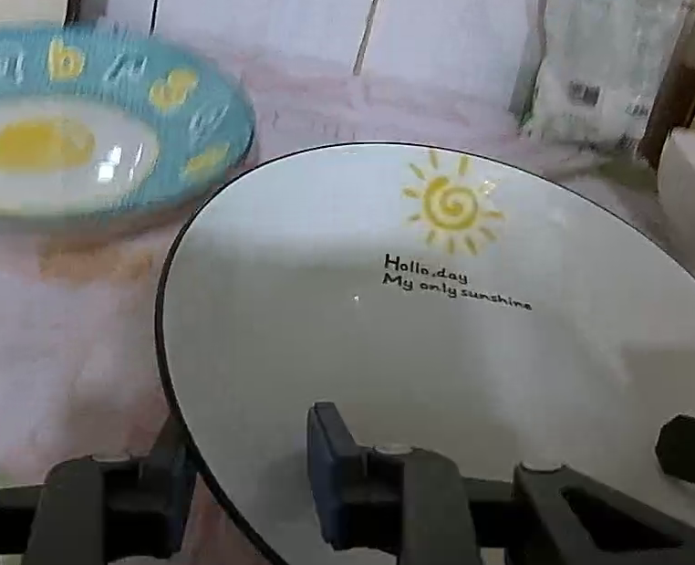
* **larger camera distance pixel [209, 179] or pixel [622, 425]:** Pixel [209, 179]
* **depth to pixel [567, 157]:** 46.5 centimetres
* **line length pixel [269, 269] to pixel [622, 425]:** 12.9 centimetres
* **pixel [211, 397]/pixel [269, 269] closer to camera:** Pixel [211, 397]
